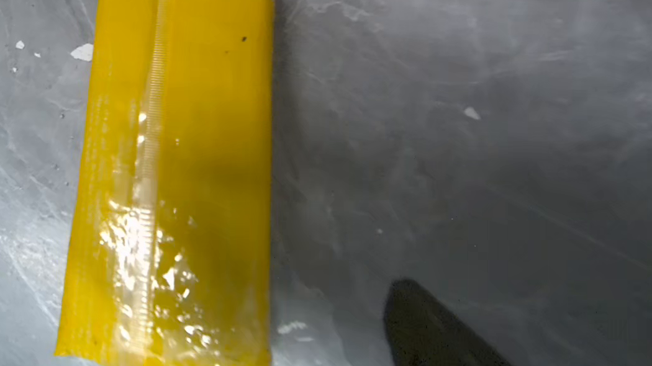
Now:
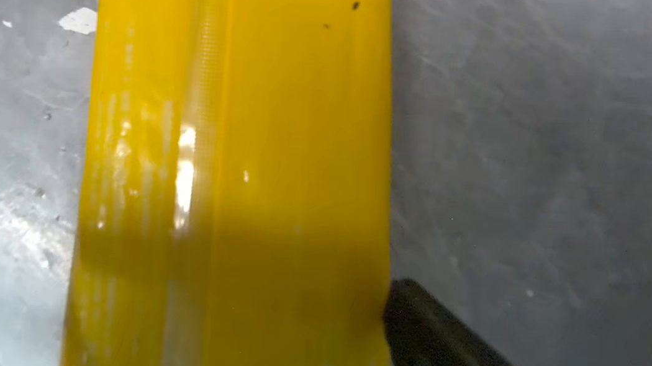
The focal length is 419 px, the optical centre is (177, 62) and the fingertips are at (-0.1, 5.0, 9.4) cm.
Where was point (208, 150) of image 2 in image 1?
[155, 127]
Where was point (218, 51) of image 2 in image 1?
[162, 68]
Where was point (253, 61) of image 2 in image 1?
[183, 73]
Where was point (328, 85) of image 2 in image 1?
[228, 90]
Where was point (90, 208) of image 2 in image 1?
[86, 166]
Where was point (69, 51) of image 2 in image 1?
[77, 72]
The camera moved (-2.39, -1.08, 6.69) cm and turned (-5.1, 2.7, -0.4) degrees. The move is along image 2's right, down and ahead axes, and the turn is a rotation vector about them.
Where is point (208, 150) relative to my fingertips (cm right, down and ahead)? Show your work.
Same point in image 1: (155, 127)
Lens distortion: small
Corrected for the turn = (155, 127) rotated by (5.1, -2.7, 0.4) degrees = (135, 89)
Shift in x = 135 - 208 = -73 px
Pixels from centre = 135 - 177 = -42 px
Depth = (focal length * move right - pixels from centre * move ahead) / shift = (419 * (-2.39) - (-42) * 6.69) / (-73) = (-1001.41 - (-280.98)) / (-73) = -720.43 / (-73) = 9.9 cm
Right of the camera ≈ 0.7 cm
Down from the camera ≈ 1.9 cm
From the fingertips = (right, down, depth) - fingertips = (0.7, 1.9, 9.9) - (-0.1, 5.0, 9.4) = (0.8, -3.1, 0.5) cm
Between the fingers? no
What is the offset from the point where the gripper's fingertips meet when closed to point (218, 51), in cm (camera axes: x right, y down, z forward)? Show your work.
Same point in image 1: (162, 68)
Lens distortion: small
Corrected for the turn = (162, 68) rotated by (5.1, -2.7, 0.4) degrees = (142, 30)
Shift in x = 142 - 218 = -76 px
Pixels from centre = 142 - 177 = -35 px
Depth = (focal length * move right - pixels from centre * move ahead) / shift = (419 * (-2.39) - (-35) * 6.69) / (-76) = (-1001.41 - (-234.15)) / (-76) = -767.26 / (-76) = 10.1 cm
Right of the camera = (x - centre x) * depth / focal length = (218 - 177) * 10.1 / 419 = 1.0 cm
Down from the camera = (y - centre y) * depth / focal length = (51 - 62) * 10.1 / 419 = -0.3 cm
From the fingertips = (right, down, depth) - fingertips = (1.0, -0.3, 10.1) - (-0.1, 5.0, 9.4) = (1.1, -5.3, 0.7) cm
Between the fingers? no
